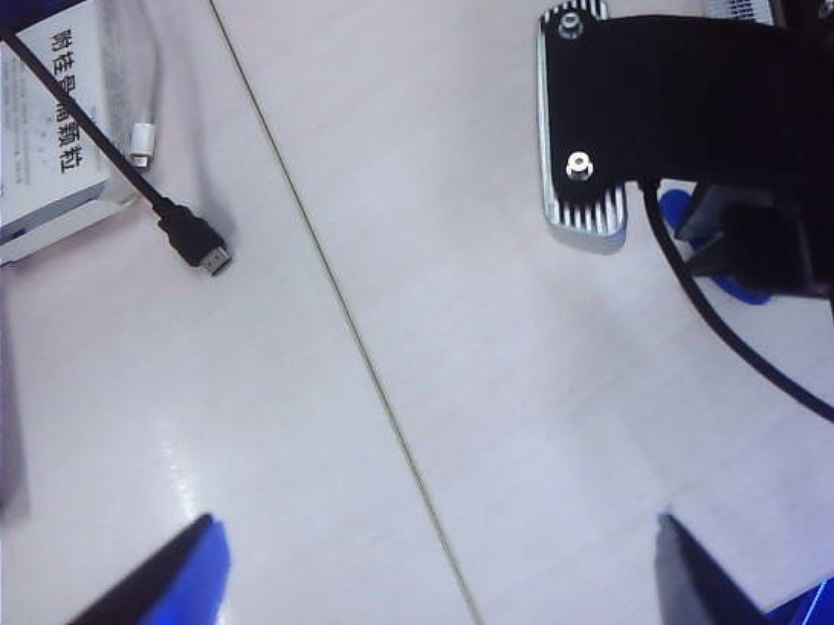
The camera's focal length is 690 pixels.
Operator: Please report the left/right offset of the printed box at (54, 121) from the gripper. (in centimetres)
Robot: 24.1 to the left
Operator: Along the viewing direction, how far away is the printed box at (54, 121)? (in centimetres)
Robot: 38.5
